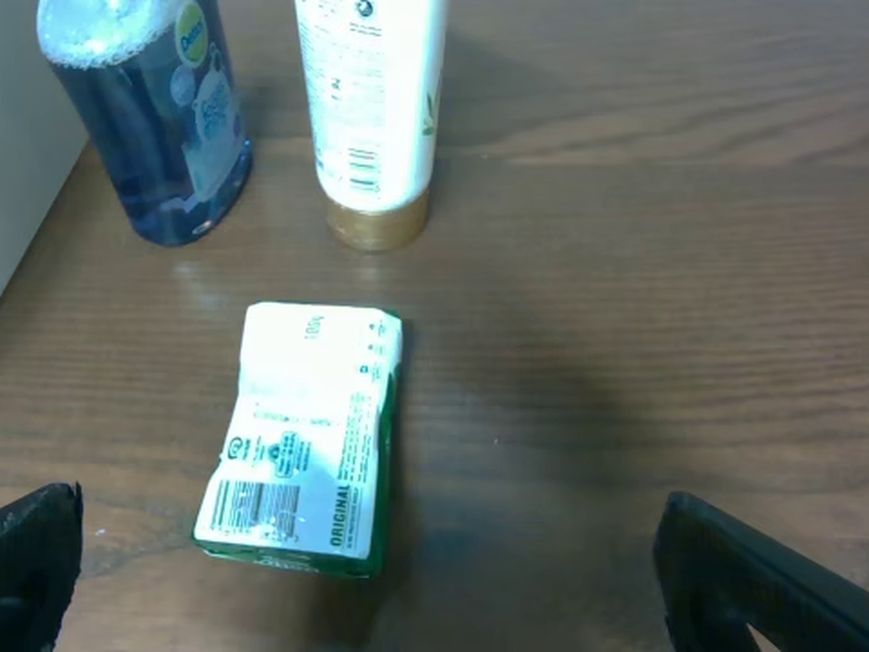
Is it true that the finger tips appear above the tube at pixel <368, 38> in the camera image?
Nope
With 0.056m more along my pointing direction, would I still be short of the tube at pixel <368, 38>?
Yep
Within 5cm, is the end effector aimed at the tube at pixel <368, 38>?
Nope
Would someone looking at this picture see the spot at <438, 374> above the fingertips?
Yep
